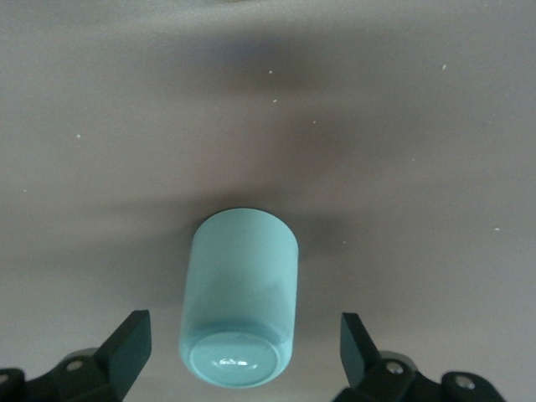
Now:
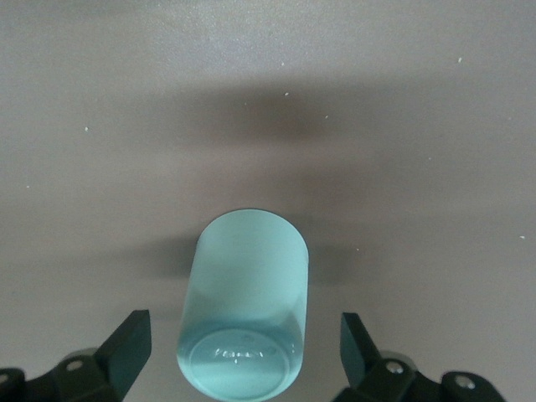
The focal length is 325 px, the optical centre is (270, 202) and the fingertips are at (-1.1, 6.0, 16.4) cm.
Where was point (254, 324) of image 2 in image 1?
[247, 326]
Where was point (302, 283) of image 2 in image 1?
[292, 281]
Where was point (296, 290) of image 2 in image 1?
[285, 289]
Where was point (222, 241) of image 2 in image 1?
[215, 244]
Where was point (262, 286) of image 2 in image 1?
[254, 289]
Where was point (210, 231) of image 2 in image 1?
[204, 232]
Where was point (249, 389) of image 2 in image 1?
[245, 377]
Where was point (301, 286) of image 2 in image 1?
[290, 285]
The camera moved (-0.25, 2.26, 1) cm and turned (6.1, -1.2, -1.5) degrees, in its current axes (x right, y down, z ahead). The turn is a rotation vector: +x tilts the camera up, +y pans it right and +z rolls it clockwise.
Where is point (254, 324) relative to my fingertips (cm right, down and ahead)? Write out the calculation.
Same point in image 1: (247, 326)
Lens distortion: small
With the camera's turn undone = (247, 326) rotated by (-6.1, 1.2, 1.5) degrees = (249, 367)
Shift in y = 367 − 324 = 43 px
Pixels from centre = 367 − 202 = 165 px
Depth = (focal length × move down − pixels from centre × move ahead) ÷ shift = (325 × 2.26 − 165 × 1) ÷ 43 = (734.5 − 165) ÷ 43 = 569.5 ÷ 43 = 13.2 cm
Right of the camera = (x − centre x) × depth ÷ focal length = (254 − 270) × 13.2 ÷ 325 = -0.6 cm
Down from the camera = (y − centre y) × depth ÷ focal length = (324 − 202) × 13.2 ÷ 325 = 5.0 cm
From the fingertips = (right, down, depth) − fingertips = (-0.6, 5.0, 13.2) − (-1.1, 6.0, 16.4) = (0.5, -1.0, -3.2) cm
Between the fingers? maybe
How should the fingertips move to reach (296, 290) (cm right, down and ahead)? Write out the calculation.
Same point in image 1: (285, 289)
Lens distortion: small
With the camera's turn undone = (285, 289) rotated by (-6.1, 1.2, 1.5) degrees = (290, 328)
Shift in y = 328 − 290 = 38 px
Pixels from centre = 328 − 202 = 126 px
Depth = (focal length × move down − pixels from centre × move ahead) ÷ shift = (325 × 2.26 − 126 × 1) ÷ 38 = (734.5 − 126) ÷ 38 = 608.5 ÷ 38 = 16.0 cm
Right of the camera = (x − centre x) × depth ÷ focal length = (296 − 270) × 16.0 ÷ 325 = 1.3 cm
Down from the camera = (y − centre y) × depth ÷ focal length = (290 − 202) × 16.0 ÷ 325 = 4.3 cm
From the fingertips = (right, down, depth) − fingertips = (1.3, 4.3, 16.0) − (-1.1, 6.0, 16.4) = (2.4, -1.7, -0.4) cm
Between the fingers? maybe
